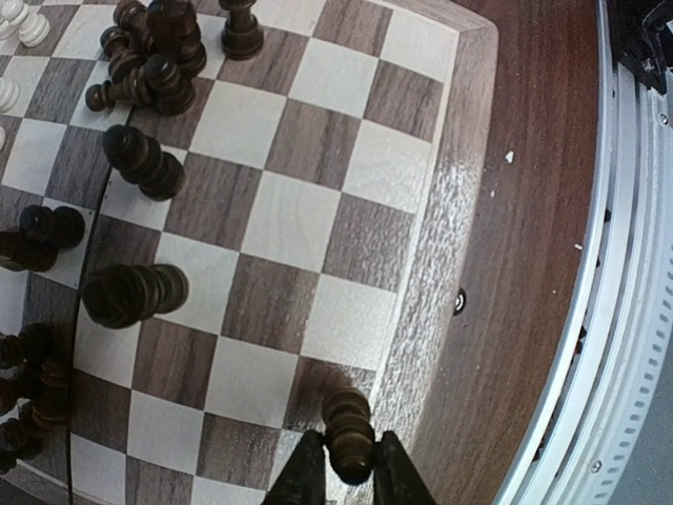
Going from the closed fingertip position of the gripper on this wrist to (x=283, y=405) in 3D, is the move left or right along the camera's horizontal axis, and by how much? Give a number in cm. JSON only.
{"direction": "left", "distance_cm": 2.4}

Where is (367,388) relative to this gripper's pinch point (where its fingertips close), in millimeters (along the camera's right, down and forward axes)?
(7, -5, 36)

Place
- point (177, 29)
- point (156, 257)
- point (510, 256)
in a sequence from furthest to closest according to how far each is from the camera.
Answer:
point (510, 256)
point (156, 257)
point (177, 29)

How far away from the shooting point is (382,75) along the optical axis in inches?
5.14

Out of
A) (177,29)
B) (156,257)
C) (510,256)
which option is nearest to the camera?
(177,29)

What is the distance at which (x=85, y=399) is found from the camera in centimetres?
10.7

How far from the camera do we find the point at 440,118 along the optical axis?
13.5 cm

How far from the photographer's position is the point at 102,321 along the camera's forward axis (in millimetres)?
63

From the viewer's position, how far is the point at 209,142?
0.388 feet

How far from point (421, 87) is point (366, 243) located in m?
0.07

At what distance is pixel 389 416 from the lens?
131 mm

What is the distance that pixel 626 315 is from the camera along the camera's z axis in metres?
0.19

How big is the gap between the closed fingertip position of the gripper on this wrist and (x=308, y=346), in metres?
0.04

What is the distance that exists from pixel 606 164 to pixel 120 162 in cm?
25.7

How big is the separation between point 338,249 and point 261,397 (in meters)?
0.06

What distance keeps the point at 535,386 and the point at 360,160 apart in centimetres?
15.5

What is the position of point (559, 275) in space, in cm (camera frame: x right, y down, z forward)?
(12.1, 0.7, 17.5)

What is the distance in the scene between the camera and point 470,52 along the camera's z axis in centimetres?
13.9

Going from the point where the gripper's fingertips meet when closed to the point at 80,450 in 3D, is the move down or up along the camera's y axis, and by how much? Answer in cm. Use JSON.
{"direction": "down", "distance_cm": 2.6}

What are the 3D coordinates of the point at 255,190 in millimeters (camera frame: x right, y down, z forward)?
(-32, -25, 122)

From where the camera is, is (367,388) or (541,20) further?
(541,20)

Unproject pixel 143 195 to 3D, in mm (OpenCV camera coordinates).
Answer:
(-74, -25, 114)

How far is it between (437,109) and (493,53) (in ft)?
0.17

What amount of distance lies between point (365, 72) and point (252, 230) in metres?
0.08

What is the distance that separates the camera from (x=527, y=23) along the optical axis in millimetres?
176

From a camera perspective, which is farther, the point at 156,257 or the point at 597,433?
the point at 597,433

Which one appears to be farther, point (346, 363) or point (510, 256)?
point (510, 256)
